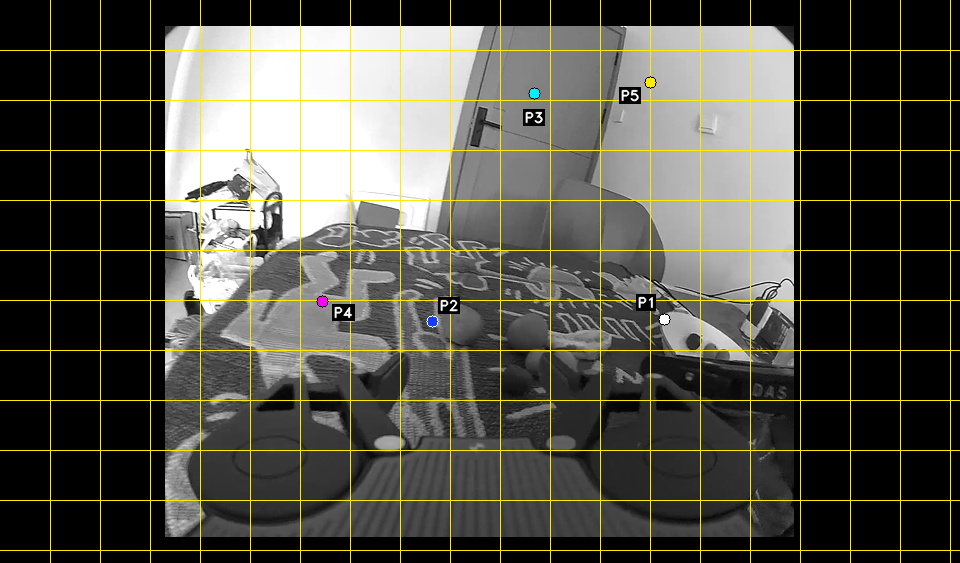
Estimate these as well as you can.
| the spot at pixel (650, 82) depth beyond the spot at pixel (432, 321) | 30.8 in |
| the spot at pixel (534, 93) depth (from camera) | 54.4 in |
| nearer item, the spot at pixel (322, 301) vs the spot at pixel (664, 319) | the spot at pixel (322, 301) |
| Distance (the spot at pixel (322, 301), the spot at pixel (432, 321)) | 4.5 in |
